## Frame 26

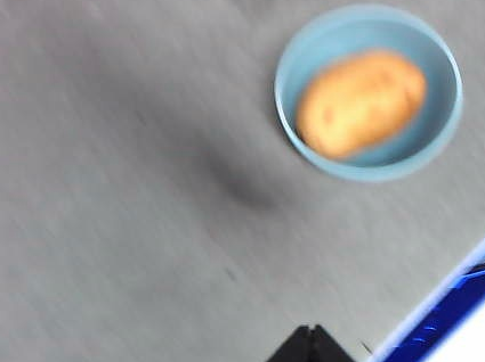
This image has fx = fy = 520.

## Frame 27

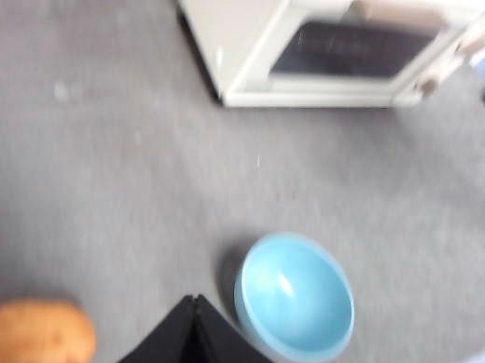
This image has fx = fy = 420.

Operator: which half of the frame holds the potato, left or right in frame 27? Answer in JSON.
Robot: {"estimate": "left"}
